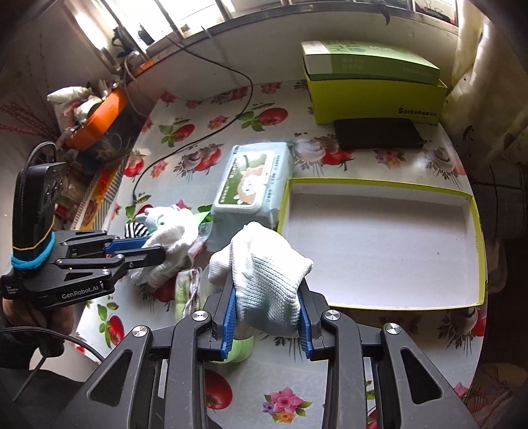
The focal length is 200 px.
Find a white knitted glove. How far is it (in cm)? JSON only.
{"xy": [268, 270], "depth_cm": 10.3}
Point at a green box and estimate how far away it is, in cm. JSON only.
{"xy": [327, 60], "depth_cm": 22.2}
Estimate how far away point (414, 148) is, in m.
0.263
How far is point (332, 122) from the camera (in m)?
0.335
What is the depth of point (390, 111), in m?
0.278
